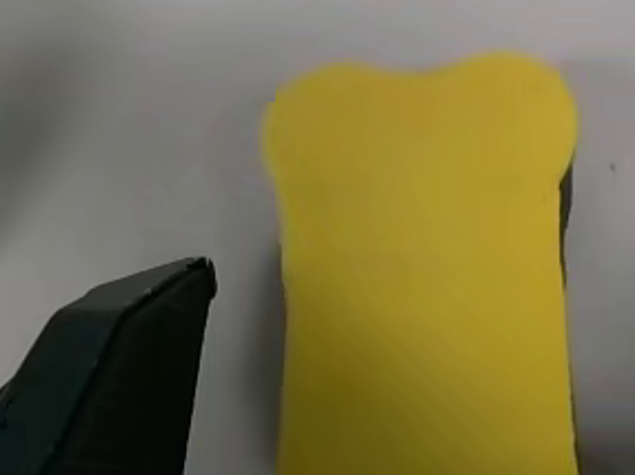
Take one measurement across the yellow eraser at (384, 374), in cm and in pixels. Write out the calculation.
True size: about 2.9 cm
Edge pixels: (284, 376), (568, 373)
Size in pixels = sqrt((568 - 284)^2 + (376 - 373)^2) = 284 px
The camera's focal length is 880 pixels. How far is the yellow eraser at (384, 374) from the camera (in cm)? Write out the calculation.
Distance from the camera = focal length * true size / size in pixels = 880 * 2.9 / 284 = 9.0 cm
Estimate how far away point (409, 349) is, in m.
0.090
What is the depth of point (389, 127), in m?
0.096
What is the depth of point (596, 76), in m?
0.111
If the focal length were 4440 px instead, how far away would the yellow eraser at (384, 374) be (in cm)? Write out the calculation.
Distance from the camera = focal length * true size / size in pixels = 4440 * 2.9 / 284 = 45.3 cm
